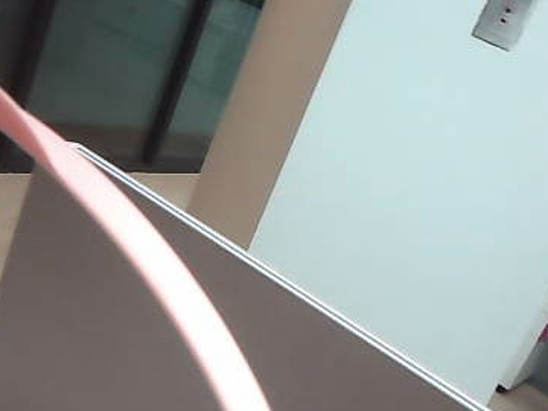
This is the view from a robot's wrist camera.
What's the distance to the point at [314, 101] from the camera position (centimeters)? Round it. 181 cm
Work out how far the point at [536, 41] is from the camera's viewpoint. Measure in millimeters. 1854 mm
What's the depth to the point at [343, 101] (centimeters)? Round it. 182 cm
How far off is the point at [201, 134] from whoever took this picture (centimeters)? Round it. 453 cm
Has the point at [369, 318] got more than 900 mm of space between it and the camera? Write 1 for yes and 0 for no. 1
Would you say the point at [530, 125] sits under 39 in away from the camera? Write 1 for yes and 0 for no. 0
